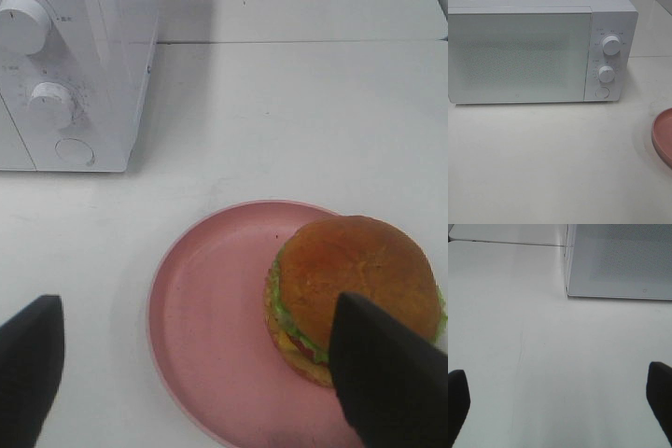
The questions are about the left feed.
the burger @ x=355, y=281 or the point at x=32, y=269 nearer to camera

burger @ x=355, y=281

Check which of the point at x=428, y=285 and the point at x=129, y=395 is farther from the camera.

point at x=129, y=395

Which is at a greater distance from the camera, the point at x=177, y=295 or the point at x=288, y=351?

point at x=177, y=295

What depth would a depth sensor at the camera report for the point at x=326, y=173? Use cm. Round it.

48

the depth at the point at x=384, y=126? Use cm. Round it.

52

From the burger @ x=355, y=281, how far is the point at x=384, y=126? Use cm. Round it.

29

